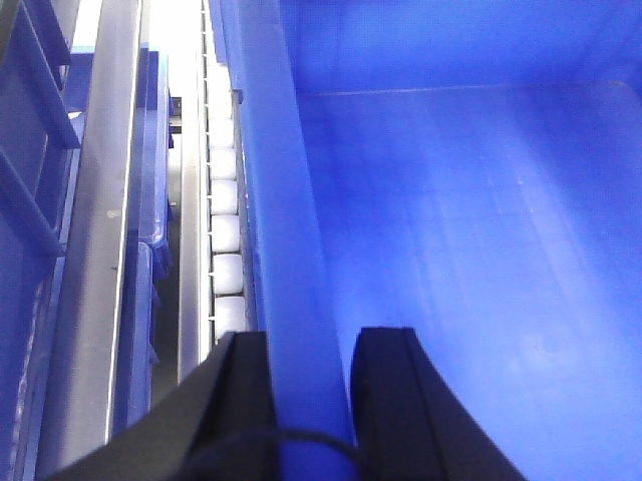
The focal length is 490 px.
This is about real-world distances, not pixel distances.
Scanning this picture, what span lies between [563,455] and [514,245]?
12.1 centimetres

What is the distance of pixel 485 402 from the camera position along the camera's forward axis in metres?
0.248

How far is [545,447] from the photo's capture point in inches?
9.42

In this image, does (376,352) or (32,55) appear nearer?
(376,352)

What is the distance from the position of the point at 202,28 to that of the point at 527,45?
32.0 cm

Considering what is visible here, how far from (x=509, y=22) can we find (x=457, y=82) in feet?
0.170

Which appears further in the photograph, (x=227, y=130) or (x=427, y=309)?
(x=227, y=130)

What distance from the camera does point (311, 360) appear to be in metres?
0.100

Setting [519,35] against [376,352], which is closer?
[376,352]

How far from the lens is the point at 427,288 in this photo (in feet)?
0.917

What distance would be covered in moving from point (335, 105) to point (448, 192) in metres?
0.103

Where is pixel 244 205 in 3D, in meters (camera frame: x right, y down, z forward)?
(-0.054, -0.010, 0.410)

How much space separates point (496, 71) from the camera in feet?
1.222

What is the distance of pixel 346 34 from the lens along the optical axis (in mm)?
342

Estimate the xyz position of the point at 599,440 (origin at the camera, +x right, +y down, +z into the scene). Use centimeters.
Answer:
(16.0, 12.3, 27.3)

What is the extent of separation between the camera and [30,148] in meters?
0.339

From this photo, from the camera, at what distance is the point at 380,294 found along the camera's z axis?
0.898 feet

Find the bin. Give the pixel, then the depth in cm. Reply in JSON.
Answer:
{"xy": [451, 251], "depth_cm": 30.1}
